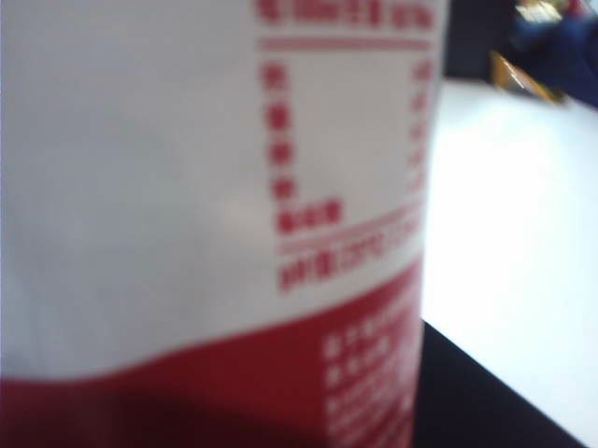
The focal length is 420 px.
Camera-to-spot at pixel (516, 257) range?
[1] 156mm
[2] 264mm
2
I need to know: is the spot at pixel (491, 151) nearer the camera than the spot at pixel (558, 51) is?
[1] No
[2] Yes
2
What's the depth of the spot at pixel (544, 213) in this frame?
[1] 142mm
[2] 307mm
2
Depth order question: does the spot at pixel (527, 98) come after the spot at pixel (525, 322) going away from the camera?
[1] Yes
[2] No
1
Guess how far the spot at pixel (576, 44) is from the lens.
[1] 464mm
[2] 236mm
1
The spot at pixel (576, 44) and the spot at pixel (558, 51): distance?
18mm
